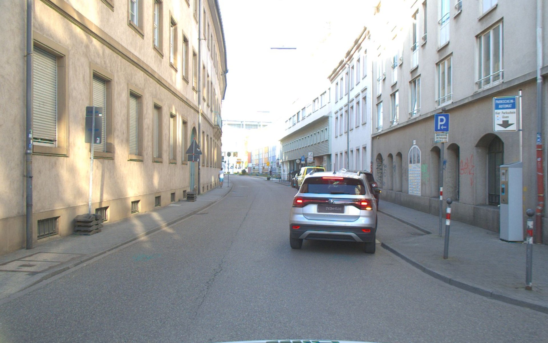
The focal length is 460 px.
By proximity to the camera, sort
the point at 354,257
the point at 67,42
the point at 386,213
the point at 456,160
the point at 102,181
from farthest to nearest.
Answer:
the point at 386,213 → the point at 456,160 → the point at 102,181 → the point at 67,42 → the point at 354,257

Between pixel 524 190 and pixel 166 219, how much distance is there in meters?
9.68

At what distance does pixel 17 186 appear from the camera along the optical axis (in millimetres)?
8799

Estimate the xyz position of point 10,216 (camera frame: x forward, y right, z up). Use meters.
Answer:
(8.51, -4.94, -0.85)

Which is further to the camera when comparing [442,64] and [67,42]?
[442,64]

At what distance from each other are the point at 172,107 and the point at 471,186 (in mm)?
13506

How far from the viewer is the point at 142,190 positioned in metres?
16.6

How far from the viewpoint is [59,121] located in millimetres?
10643

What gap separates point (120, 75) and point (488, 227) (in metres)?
11.5

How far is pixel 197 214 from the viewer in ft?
53.9

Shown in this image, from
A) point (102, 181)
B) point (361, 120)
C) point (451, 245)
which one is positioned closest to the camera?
point (451, 245)

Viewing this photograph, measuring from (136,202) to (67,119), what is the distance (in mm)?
5761

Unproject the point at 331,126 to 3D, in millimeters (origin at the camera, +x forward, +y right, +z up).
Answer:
(43329, 4984, 3809)

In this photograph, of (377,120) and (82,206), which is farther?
(377,120)

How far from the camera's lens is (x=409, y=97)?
20.1 meters

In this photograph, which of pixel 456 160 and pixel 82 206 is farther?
pixel 456 160

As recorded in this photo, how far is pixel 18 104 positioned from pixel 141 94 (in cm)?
778

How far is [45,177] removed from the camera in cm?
983

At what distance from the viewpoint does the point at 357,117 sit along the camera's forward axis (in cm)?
3270

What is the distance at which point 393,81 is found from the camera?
23.2 metres

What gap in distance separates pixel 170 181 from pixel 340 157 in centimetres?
2098

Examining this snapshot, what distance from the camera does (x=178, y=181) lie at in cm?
2290

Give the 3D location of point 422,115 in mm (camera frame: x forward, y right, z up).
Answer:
(17768, 5557, 1968)
